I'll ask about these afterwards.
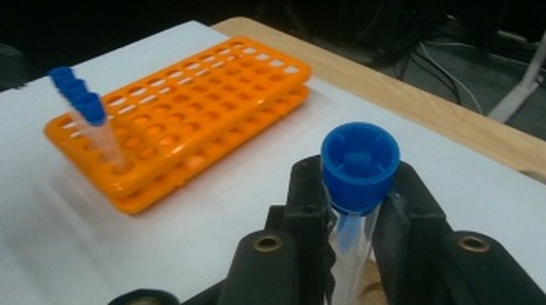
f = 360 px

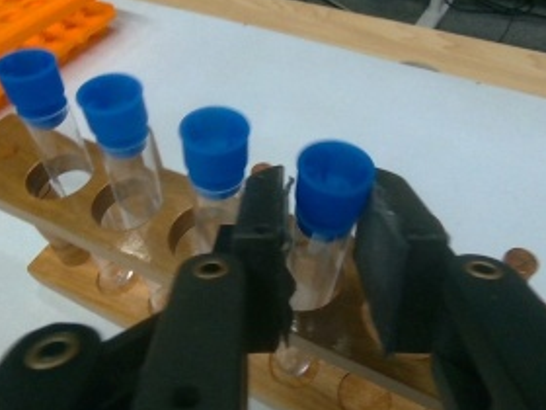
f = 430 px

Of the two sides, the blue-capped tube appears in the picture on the left.
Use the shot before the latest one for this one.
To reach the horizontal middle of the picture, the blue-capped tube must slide left.
